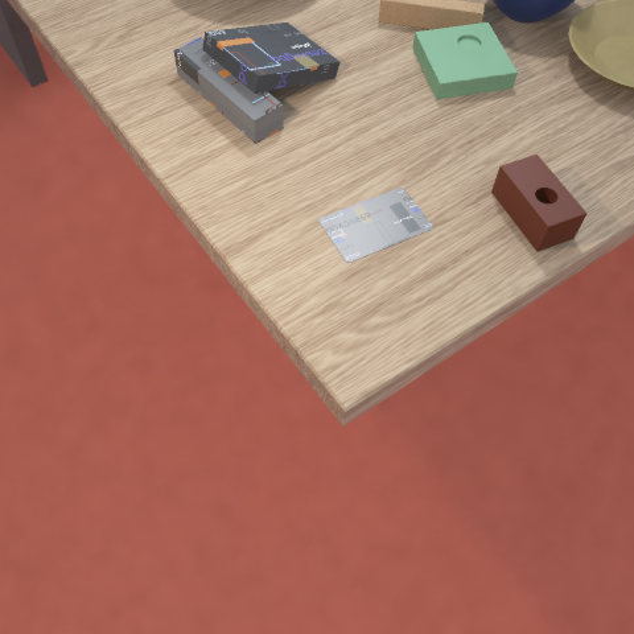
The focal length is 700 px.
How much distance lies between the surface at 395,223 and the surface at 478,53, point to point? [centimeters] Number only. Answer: 22.9
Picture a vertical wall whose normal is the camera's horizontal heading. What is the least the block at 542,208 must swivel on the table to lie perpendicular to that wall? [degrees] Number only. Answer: 26
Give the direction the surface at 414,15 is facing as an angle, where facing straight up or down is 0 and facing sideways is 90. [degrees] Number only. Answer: 90
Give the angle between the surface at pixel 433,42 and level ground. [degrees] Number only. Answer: 0
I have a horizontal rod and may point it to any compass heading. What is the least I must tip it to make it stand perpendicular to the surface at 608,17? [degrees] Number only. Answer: 52
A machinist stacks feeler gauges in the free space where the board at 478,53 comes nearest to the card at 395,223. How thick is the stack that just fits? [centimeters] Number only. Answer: 12.7
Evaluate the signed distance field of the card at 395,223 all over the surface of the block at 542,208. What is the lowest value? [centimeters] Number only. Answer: 6.7
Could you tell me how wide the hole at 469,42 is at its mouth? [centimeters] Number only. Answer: 2.5
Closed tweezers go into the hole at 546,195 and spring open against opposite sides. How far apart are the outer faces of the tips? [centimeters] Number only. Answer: 1.9
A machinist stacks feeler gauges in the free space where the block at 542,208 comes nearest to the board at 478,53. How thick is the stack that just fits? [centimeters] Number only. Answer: 12.1
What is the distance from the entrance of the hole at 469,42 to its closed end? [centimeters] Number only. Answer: 0.4
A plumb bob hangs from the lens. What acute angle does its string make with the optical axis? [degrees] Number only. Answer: 33
